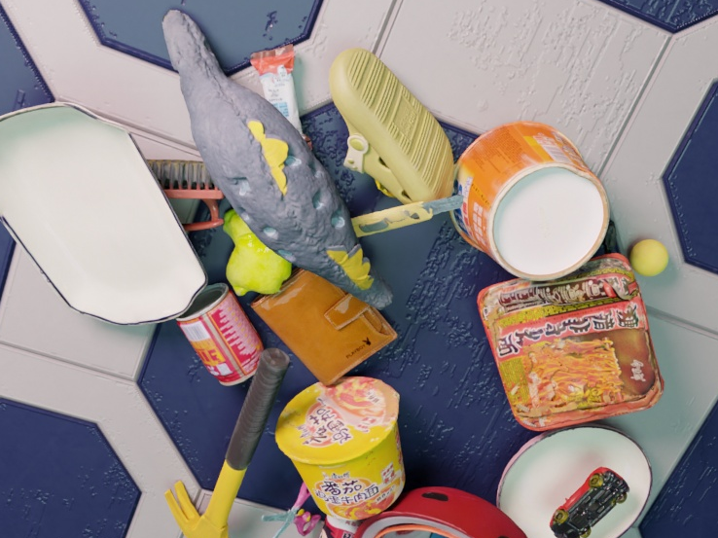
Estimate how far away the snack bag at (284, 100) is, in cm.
87.5
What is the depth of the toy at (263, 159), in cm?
83.8
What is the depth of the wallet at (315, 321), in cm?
97.5
